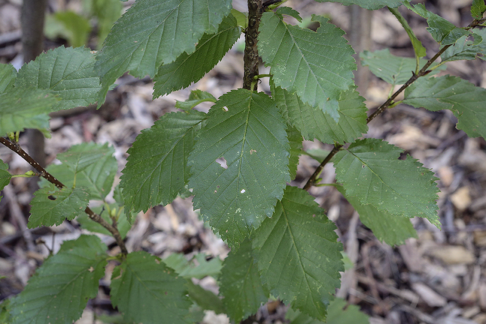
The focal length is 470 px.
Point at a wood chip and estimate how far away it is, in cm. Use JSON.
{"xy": [454, 255], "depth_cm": 44.9}
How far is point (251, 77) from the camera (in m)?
0.241
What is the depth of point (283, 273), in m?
0.249
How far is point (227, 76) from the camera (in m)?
0.599
